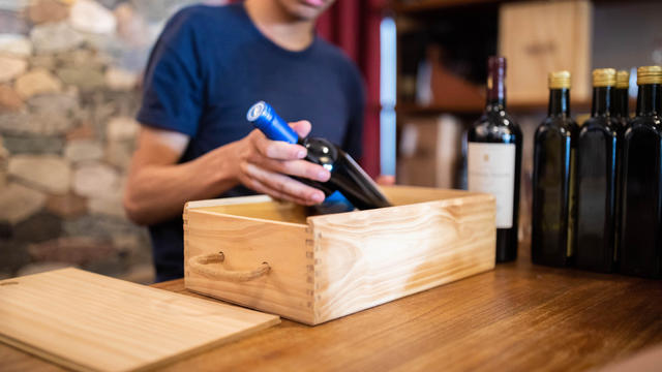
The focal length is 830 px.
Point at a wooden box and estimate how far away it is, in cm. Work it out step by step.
Pixel: (336, 251)
Edges: (187, 260), (494, 239)
Apparent size = √((494 - 187)² + (260 - 239)²) = 308 px
True size ≈ 35.0 cm
Distance = focal length × true size / apparent size = 830 × 35.0 / 308 = 94.3 cm
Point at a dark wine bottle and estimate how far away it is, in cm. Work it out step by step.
Pixel: (644, 180)
Edges: (640, 275), (649, 66)
Apparent size = √((649 - 640)² + (275 - 66)²) = 209 px
True size ≈ 26.7 cm
Distance = focal length × true size / apparent size = 830 × 26.7 / 209 = 106.0 cm
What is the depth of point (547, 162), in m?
1.119
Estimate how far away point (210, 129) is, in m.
1.484
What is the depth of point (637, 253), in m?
1.076
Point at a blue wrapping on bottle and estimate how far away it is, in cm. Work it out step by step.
Pixel: (271, 123)
Edges: (250, 107), (296, 142)
Apparent size = √((296 - 250)² + (142 - 107)²) = 58 px
True size ≈ 6.6 cm
Distance = focal length × true size / apparent size = 830 × 6.6 / 58 = 94.4 cm
